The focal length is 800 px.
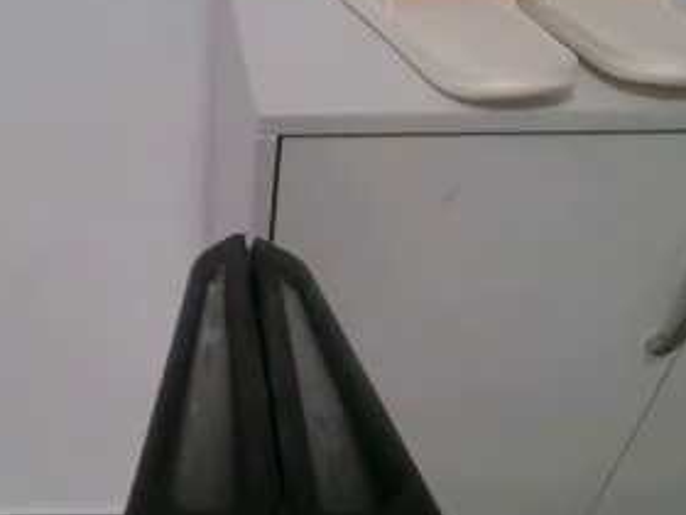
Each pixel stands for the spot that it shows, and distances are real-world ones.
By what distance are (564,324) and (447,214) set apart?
0.332ft

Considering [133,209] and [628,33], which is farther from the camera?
[133,209]

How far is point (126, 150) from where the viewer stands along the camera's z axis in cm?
57.3

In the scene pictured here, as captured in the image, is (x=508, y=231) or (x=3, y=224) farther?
(x=3, y=224)

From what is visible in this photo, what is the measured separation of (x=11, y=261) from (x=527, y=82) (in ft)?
1.449

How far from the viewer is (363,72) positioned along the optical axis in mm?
347

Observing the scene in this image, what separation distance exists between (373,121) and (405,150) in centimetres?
2.0

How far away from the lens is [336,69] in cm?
34.6

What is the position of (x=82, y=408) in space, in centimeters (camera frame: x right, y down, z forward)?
(-24.8, 14.3, 71.9)

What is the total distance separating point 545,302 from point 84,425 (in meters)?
0.499

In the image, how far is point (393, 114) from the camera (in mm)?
321

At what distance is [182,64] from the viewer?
547mm

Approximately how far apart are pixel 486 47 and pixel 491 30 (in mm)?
18

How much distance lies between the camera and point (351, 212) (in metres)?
0.342

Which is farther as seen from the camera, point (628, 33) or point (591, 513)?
point (591, 513)

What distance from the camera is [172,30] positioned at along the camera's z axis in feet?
1.745

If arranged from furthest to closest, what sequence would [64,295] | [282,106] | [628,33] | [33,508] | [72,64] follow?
1. [33,508]
2. [64,295]
3. [72,64]
4. [628,33]
5. [282,106]

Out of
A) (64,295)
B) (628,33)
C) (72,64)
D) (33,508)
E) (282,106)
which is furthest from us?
(33,508)

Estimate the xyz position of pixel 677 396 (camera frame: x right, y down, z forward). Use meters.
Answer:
(0.177, 0.076, 0.471)

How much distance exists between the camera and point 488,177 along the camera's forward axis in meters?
0.349

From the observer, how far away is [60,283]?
629 millimetres

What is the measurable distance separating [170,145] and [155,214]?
0.202 ft

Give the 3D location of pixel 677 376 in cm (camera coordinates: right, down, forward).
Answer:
(17.3, 6.4, 46.0)
